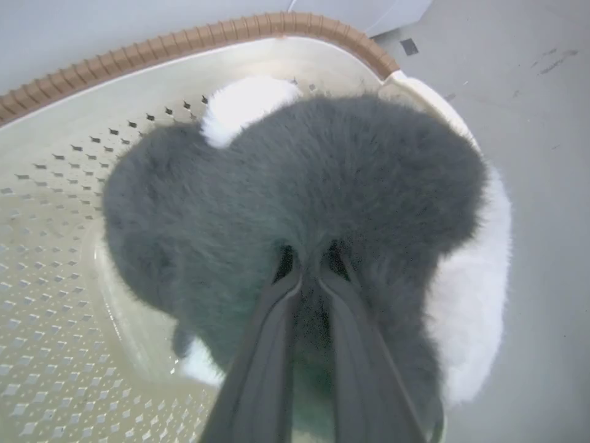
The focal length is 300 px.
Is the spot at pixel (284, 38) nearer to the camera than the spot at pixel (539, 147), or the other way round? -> The spot at pixel (284, 38).
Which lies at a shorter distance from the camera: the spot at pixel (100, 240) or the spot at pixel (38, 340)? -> The spot at pixel (38, 340).
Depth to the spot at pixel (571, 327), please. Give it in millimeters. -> 327 mm.
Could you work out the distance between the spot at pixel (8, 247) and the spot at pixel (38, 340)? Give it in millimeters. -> 71 mm.
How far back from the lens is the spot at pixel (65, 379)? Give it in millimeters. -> 214 mm.
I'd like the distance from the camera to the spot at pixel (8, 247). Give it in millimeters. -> 221 mm.
